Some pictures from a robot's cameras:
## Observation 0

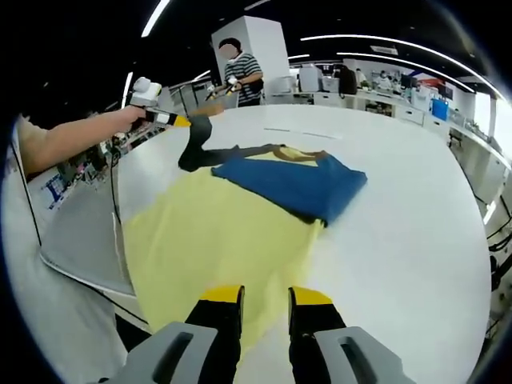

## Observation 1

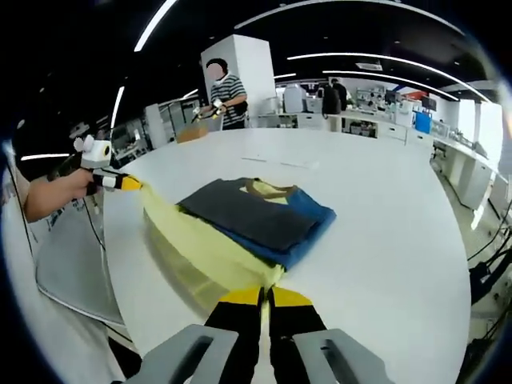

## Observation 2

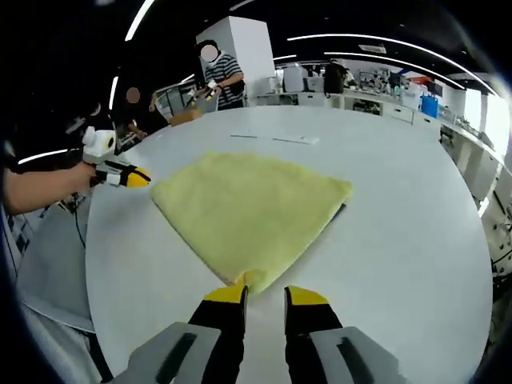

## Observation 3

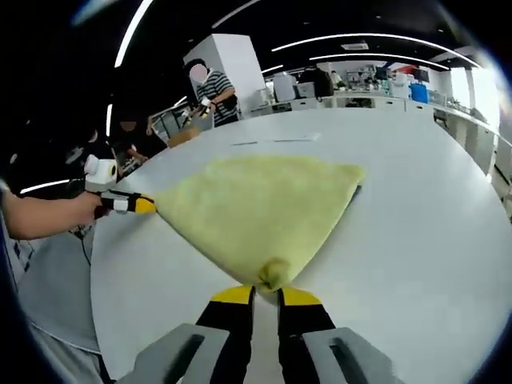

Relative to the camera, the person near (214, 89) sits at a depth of 131 centimeters.
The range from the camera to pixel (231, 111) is 150 centimeters.
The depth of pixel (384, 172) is 19 centimeters.
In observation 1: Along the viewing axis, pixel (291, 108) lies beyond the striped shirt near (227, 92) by 83 centimeters.
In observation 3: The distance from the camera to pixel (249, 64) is 245 centimeters.
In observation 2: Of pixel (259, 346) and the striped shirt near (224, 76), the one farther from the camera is the striped shirt near (224, 76).
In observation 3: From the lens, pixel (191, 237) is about 19 centimeters away.
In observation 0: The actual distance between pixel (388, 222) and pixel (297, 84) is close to 280 centimeters.
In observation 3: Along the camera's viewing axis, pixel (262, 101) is 234 centimeters out.
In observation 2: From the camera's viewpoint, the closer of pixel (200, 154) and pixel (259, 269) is pixel (259, 269).
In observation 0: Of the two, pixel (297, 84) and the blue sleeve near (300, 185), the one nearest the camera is the blue sleeve near (300, 185).
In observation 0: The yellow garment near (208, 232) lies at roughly 23 centimeters from the camera.
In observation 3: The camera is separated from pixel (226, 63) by 215 centimeters.
